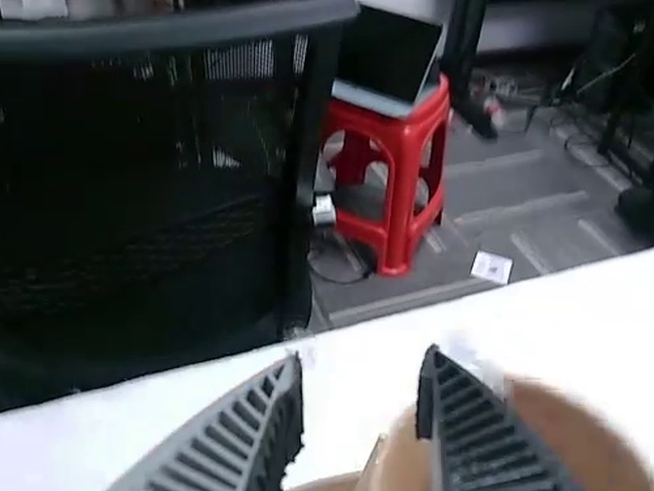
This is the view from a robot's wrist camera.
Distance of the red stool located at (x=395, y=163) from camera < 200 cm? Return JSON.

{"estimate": true}

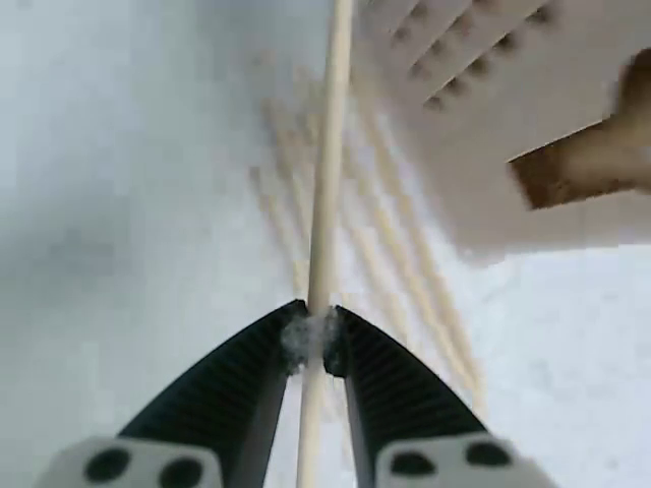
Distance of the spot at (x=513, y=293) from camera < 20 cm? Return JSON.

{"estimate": false}

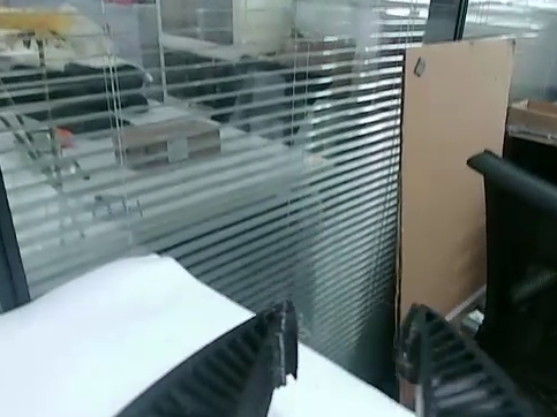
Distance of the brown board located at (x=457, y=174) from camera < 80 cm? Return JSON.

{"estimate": false}

